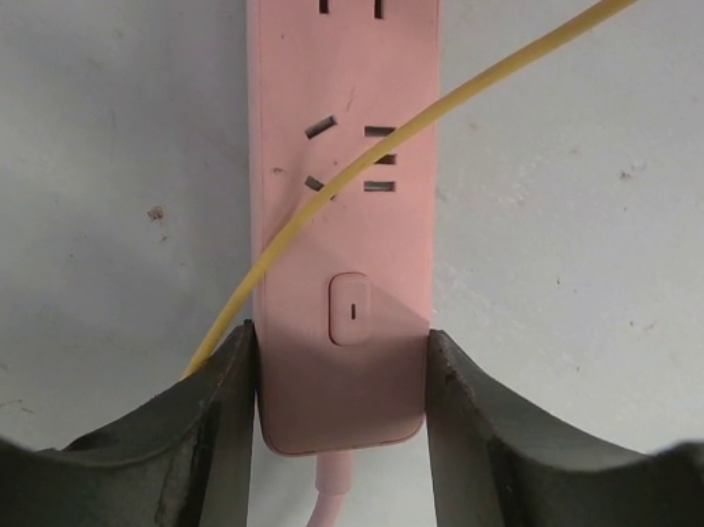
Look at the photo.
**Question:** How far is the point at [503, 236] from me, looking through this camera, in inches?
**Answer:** approx. 7 inches

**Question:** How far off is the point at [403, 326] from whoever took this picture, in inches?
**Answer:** approx. 5 inches

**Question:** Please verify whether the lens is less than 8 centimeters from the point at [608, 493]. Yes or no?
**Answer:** yes

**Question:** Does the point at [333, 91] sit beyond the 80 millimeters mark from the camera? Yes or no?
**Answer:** yes

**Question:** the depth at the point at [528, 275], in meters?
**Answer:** approx. 0.17 meters

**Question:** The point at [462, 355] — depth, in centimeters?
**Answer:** approx. 12 centimeters

